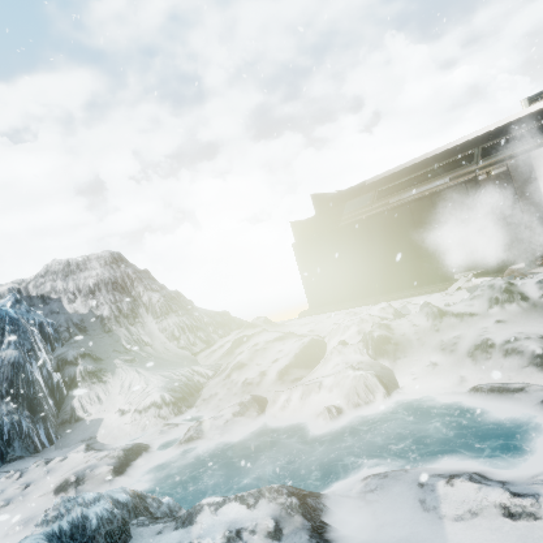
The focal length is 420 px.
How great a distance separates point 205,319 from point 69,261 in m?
6.25

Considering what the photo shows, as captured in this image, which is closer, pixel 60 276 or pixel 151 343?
pixel 151 343

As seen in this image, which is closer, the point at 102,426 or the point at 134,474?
the point at 134,474

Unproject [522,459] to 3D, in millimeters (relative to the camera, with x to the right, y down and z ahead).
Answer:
(2688, 2006, 4615)

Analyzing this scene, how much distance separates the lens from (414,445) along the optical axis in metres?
5.81

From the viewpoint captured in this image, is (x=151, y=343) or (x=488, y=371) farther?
(x=151, y=343)

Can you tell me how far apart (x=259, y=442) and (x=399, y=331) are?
3597mm

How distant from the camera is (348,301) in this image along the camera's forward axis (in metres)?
15.1

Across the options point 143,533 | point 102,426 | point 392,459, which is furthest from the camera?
point 102,426

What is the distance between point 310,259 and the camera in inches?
641

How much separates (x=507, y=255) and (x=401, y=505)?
9624mm

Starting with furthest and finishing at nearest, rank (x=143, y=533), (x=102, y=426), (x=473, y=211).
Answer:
(x=473, y=211) → (x=102, y=426) → (x=143, y=533)

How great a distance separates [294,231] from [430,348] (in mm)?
9820

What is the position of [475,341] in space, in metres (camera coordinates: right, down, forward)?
(3.49, 1.20, 7.29)

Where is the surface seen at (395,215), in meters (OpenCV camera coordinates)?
(3.97, -1.81, 13.49)

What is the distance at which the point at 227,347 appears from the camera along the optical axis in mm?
13789

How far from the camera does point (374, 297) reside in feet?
45.4

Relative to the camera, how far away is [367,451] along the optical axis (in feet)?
19.8

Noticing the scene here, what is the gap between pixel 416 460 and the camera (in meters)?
5.23

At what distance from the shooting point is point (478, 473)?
164 inches

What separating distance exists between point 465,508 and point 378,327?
5.16 metres

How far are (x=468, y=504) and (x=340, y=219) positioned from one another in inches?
497

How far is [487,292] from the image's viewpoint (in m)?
8.29
